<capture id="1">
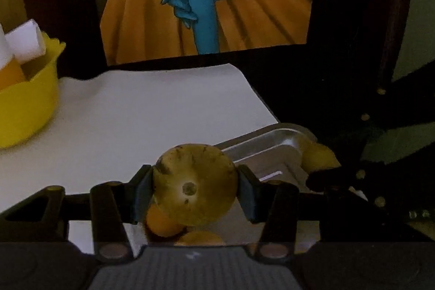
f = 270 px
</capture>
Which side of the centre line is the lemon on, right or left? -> right
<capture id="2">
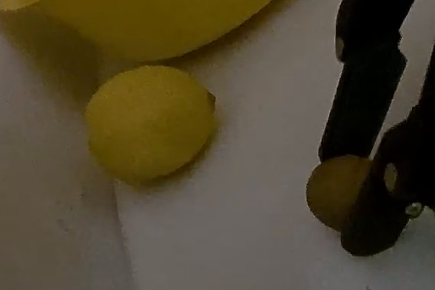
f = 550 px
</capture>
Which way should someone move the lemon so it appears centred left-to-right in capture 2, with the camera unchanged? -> right
